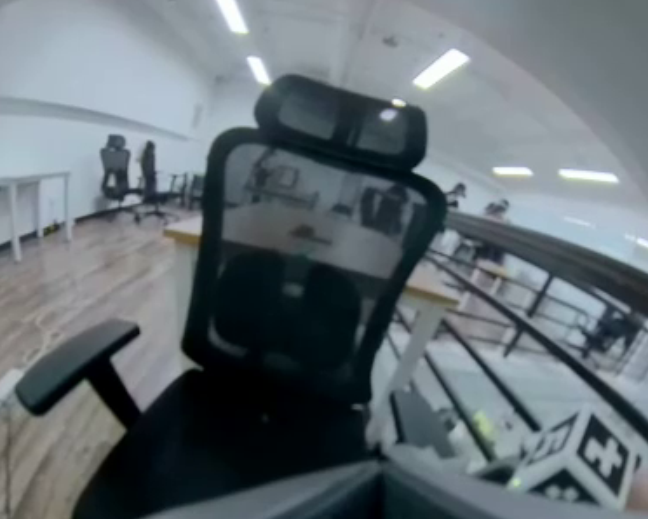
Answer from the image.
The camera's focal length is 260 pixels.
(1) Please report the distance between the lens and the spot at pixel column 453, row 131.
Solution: 486.2 cm
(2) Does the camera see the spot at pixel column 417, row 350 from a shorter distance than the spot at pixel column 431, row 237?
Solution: no
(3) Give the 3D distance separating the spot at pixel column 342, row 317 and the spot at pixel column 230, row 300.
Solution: 24.2 cm
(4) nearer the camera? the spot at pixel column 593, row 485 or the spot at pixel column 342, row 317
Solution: the spot at pixel column 593, row 485
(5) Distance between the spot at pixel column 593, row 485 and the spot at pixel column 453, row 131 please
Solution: 601.3 cm
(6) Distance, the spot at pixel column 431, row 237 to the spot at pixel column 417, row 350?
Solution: 39.7 cm
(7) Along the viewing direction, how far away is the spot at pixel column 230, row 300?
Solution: 55.9 cm
